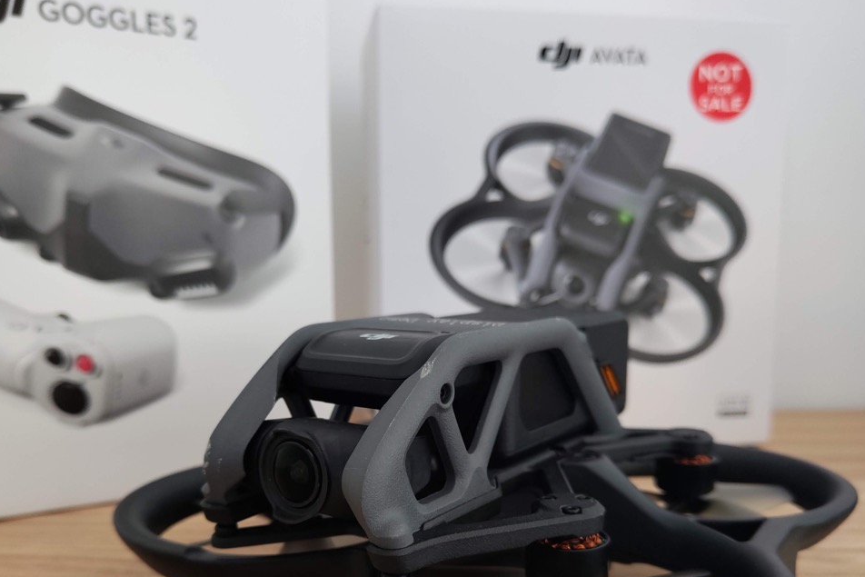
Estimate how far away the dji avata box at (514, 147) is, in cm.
42.1
